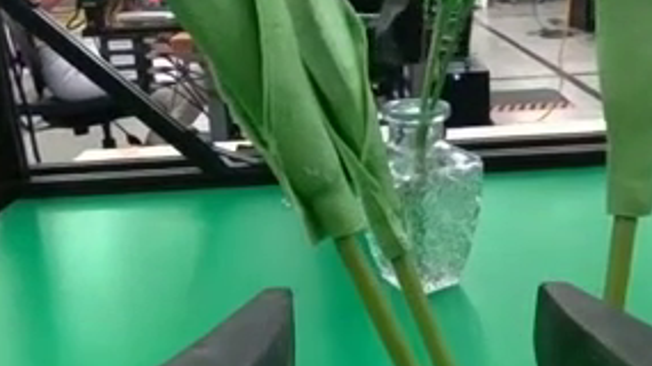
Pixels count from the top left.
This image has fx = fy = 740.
Point (502, 225) vs point (593, 325), which is nearer the lens?
a) point (593, 325)
b) point (502, 225)
a
Point (243, 10) — depth?
a) 4.9 in
b) 3.2 in
c) 7.7 in
a
Is point (579, 344) at less than 8 in from the camera?
a) No
b) Yes
b
What's the depth to point (277, 85)?
a) 5.0 in
b) 7.2 in
a
Which has the lower depth value, point (248, 117) or point (12, 14)?
a) point (248, 117)
b) point (12, 14)
a
